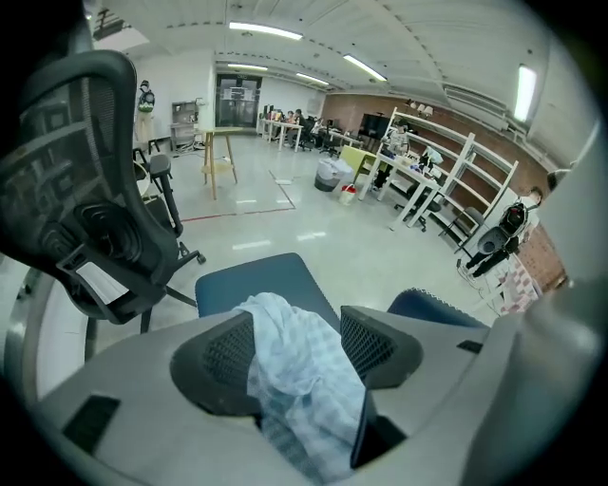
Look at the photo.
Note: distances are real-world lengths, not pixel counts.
* **line length the spot at pixel (355, 196) to the spot at pixel (323, 210):** 0.94 meters
* **measured depth of the spot at pixel (323, 210):** 1.73 meters
* **the spot at pixel (239, 246) depth:** 1.07 meters
* **the spot at pixel (362, 275) distance from viewpoint:** 1.12 meters
